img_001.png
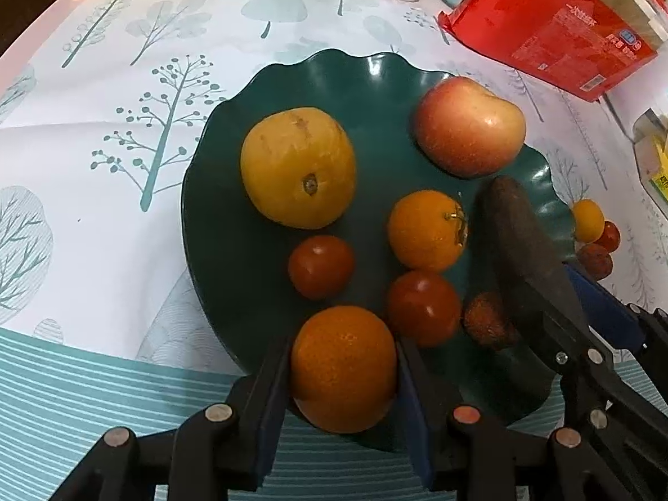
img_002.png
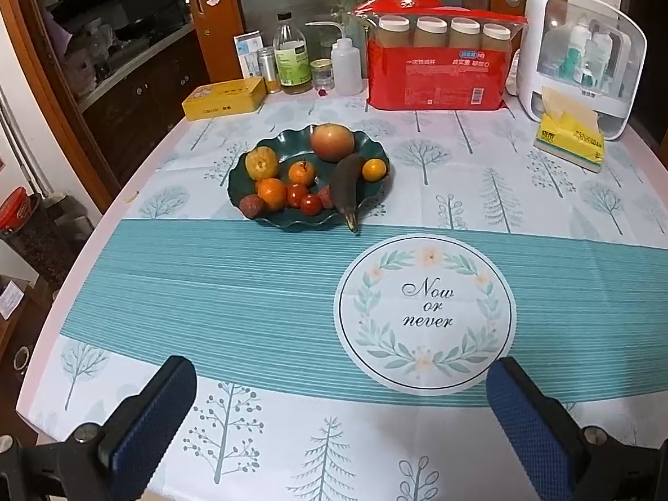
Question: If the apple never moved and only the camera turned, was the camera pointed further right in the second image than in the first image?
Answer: yes

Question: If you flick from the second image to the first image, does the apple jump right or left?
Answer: right

